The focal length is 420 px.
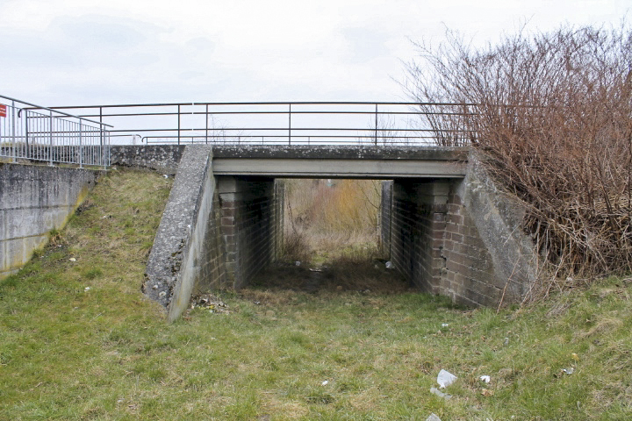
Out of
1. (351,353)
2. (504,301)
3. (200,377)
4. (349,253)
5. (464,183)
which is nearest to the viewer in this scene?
(200,377)

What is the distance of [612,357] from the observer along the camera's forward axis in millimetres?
3768

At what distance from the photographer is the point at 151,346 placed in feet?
16.7

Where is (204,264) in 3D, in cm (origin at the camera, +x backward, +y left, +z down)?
(-767, 205, 99)

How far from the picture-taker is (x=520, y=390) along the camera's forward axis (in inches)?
155

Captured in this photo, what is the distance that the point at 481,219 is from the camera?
7496 millimetres

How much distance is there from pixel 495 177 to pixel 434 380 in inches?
172

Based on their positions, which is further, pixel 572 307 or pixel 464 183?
pixel 464 183

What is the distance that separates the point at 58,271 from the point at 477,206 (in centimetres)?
716

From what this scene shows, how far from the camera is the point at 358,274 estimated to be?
11703mm

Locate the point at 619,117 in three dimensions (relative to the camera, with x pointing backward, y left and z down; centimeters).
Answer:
(-626, -456, -139)

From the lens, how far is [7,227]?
6223 millimetres

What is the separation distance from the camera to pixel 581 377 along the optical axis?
371 cm

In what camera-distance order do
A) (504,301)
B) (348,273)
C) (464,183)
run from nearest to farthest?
1. (504,301)
2. (464,183)
3. (348,273)

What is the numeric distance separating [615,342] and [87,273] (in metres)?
6.85

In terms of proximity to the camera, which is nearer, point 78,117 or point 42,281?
point 42,281

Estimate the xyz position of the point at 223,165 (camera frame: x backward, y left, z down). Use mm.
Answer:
(-8539, 1899, -927)

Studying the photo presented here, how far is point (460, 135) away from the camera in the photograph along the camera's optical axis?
906 centimetres

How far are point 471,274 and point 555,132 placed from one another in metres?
2.82

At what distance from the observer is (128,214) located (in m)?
8.02

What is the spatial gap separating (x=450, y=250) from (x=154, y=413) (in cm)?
640

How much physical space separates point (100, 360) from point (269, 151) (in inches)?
194

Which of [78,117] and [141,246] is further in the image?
[78,117]
